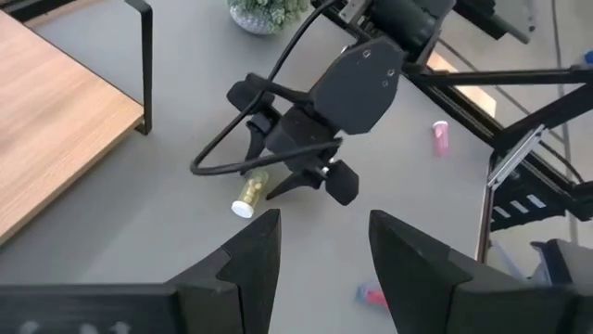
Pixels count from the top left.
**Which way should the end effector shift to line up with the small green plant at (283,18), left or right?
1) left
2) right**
1) left

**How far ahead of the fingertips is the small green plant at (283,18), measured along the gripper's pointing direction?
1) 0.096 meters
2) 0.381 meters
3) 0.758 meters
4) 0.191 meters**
2) 0.381 meters

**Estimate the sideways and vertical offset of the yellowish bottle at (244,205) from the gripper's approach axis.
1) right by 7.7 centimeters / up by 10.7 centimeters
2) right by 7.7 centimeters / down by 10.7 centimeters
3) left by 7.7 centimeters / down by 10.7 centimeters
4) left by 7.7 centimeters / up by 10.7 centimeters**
3) left by 7.7 centimeters / down by 10.7 centimeters

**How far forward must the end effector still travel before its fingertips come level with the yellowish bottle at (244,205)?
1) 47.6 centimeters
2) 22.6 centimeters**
2) 22.6 centimeters

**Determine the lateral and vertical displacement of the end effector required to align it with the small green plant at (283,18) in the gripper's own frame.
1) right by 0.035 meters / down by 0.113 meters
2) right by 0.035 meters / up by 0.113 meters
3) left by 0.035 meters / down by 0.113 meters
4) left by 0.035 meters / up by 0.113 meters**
4) left by 0.035 meters / up by 0.113 meters

